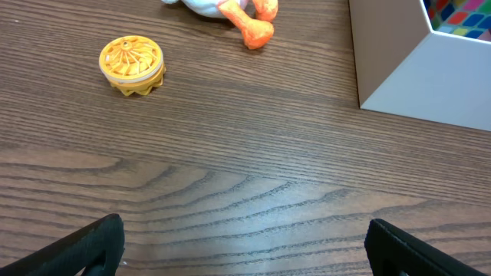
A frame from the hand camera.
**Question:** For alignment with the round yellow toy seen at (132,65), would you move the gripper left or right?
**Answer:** left

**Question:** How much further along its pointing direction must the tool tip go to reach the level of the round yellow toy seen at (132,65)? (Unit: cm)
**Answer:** 13.6

